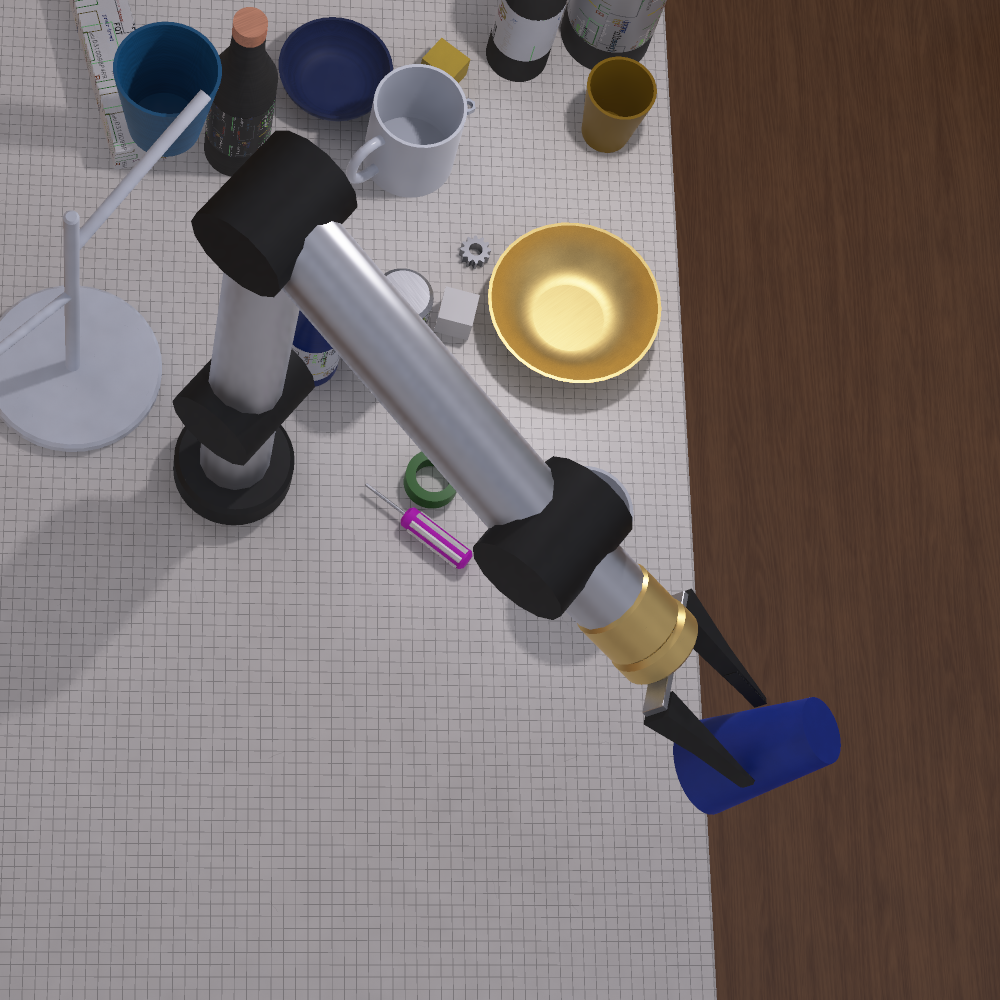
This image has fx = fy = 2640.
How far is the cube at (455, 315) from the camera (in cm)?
240.5
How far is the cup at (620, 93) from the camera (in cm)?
255.7
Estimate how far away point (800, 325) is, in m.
3.197
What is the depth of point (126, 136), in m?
2.419
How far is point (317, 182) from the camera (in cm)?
184.9
